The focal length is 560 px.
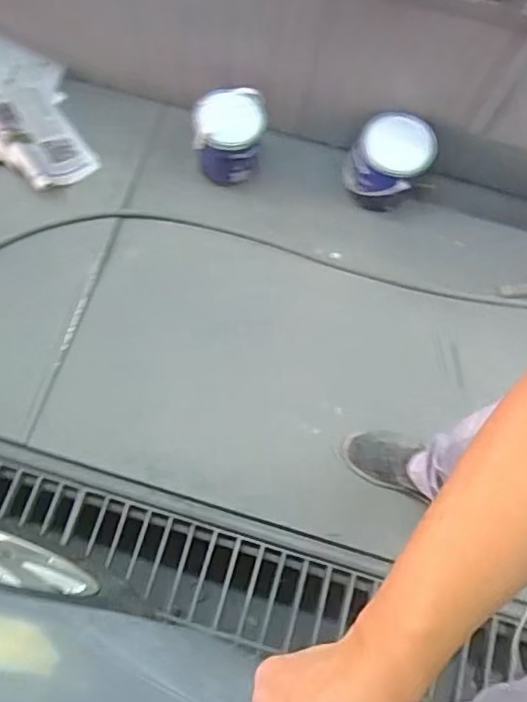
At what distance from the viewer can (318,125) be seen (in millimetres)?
1328

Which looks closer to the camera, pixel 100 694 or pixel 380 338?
pixel 100 694

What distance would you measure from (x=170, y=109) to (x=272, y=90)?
0.916 ft

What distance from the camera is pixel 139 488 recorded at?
1084mm

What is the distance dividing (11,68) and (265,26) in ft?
2.00

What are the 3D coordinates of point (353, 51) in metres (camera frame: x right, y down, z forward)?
(0.182, -0.615, 1.158)

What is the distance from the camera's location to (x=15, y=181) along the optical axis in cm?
122.2

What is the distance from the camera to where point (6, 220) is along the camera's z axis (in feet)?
4.06

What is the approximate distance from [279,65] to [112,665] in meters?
1.17

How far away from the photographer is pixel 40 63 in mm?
1288

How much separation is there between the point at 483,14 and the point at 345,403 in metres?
0.73

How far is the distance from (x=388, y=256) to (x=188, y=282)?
1.493 ft

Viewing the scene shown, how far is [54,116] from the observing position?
129.0cm

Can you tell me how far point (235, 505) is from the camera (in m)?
1.09

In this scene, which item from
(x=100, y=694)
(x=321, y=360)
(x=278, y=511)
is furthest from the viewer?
(x=321, y=360)

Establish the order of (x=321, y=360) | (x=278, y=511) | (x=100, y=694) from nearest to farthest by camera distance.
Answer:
(x=100, y=694), (x=278, y=511), (x=321, y=360)

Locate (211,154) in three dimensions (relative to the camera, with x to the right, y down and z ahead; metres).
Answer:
(-0.111, -0.423, 1.188)

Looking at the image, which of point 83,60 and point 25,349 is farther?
point 83,60

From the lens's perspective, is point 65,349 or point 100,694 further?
point 65,349

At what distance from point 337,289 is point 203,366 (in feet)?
1.15

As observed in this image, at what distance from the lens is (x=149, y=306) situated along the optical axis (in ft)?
3.95

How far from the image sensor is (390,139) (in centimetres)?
118.9

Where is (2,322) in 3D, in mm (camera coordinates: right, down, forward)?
(-541, -60, 1119)
